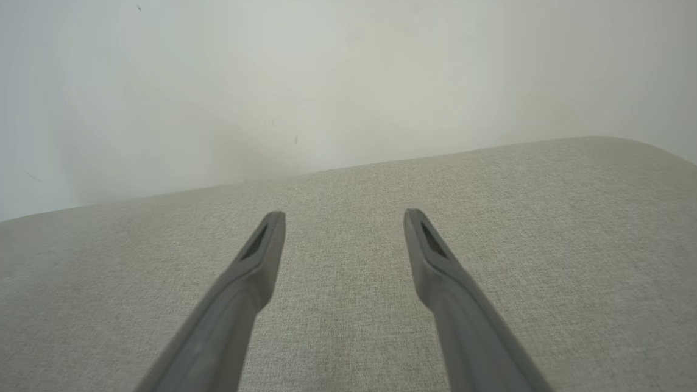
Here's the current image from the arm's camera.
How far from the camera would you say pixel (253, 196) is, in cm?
around 35.2cm

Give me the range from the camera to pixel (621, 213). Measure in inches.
around 8.9in

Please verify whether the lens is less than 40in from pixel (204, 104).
yes

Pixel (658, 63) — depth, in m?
around 0.437m

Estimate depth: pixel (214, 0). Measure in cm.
around 44.7cm

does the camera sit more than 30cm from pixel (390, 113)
yes

